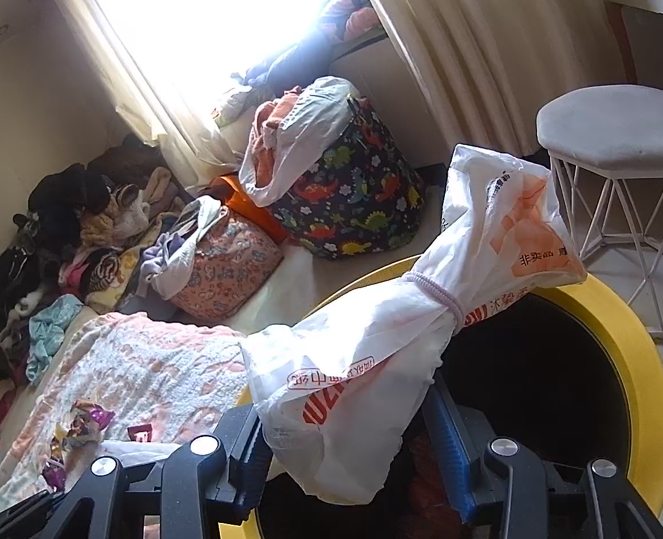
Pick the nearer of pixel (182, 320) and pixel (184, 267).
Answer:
Pixel (184, 267).
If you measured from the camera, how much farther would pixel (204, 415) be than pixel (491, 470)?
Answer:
0.2 m.
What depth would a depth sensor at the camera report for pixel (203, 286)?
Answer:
1.4 m.
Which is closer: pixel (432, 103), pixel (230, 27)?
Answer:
Pixel (432, 103).
